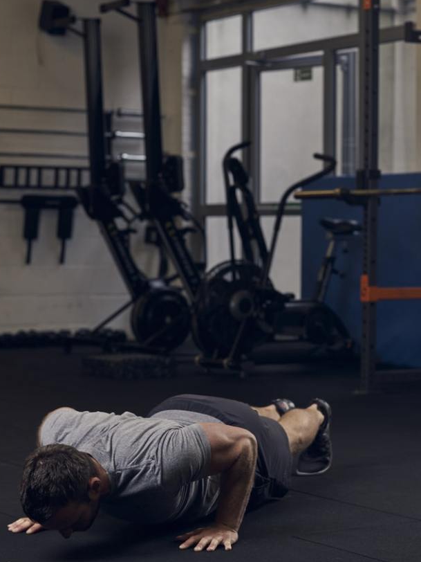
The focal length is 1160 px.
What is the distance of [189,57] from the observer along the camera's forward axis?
10.0 meters

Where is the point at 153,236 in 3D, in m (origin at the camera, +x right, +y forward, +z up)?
(-0.48, 9.72, 0.38)

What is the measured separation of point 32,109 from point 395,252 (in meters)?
3.43

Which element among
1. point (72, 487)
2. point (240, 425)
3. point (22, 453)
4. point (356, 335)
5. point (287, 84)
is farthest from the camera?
point (287, 84)

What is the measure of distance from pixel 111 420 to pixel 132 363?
3.76 metres

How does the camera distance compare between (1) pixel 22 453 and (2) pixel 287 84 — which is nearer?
(1) pixel 22 453

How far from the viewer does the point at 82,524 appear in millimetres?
2743

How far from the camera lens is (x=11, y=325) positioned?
9232 mm

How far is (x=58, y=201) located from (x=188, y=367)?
2365 mm

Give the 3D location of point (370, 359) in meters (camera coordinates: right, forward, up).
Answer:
(0.84, 6.11, -0.41)

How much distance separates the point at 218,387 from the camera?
21.0ft

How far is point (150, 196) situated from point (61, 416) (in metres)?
4.71

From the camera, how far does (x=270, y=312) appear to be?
23.3 ft

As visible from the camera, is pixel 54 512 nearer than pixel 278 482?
Yes

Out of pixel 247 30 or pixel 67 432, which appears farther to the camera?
pixel 247 30

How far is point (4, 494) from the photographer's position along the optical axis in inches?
144

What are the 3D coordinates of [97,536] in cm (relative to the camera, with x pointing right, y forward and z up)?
(-31, 317, -70)

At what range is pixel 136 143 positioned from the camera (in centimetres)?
976

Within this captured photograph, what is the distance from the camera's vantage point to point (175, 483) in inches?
112

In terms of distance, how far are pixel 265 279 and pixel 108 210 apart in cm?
150

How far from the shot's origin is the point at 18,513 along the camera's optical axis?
340cm

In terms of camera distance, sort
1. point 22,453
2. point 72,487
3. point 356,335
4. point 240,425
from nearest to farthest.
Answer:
point 72,487, point 240,425, point 22,453, point 356,335

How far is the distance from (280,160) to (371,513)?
6378mm
